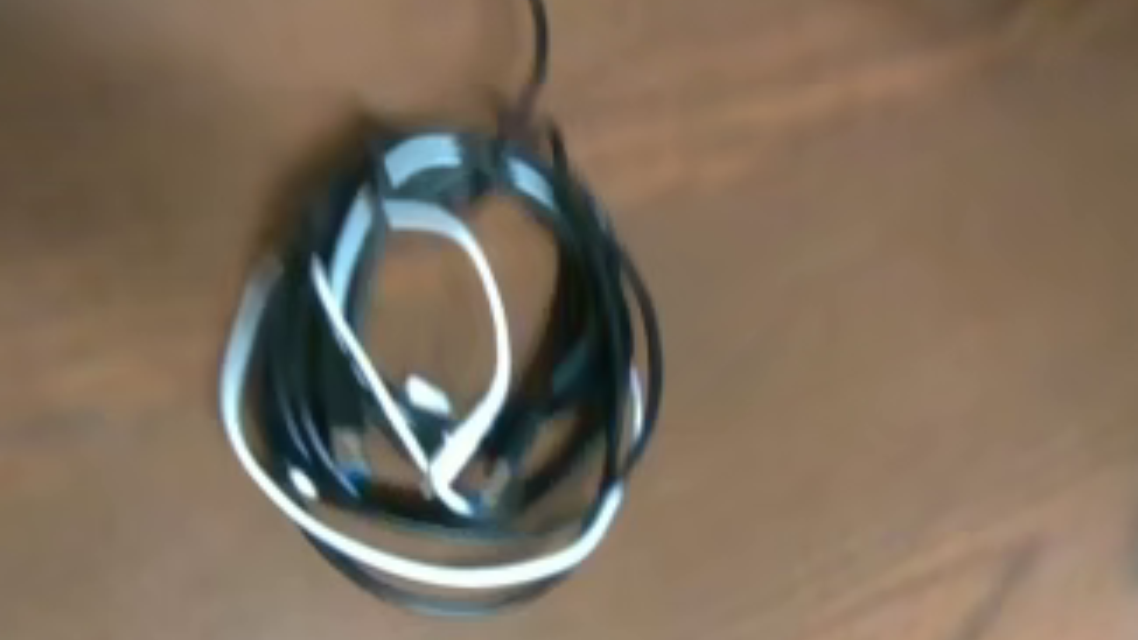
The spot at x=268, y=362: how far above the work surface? 0.018 metres
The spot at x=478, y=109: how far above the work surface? 0.000 metres
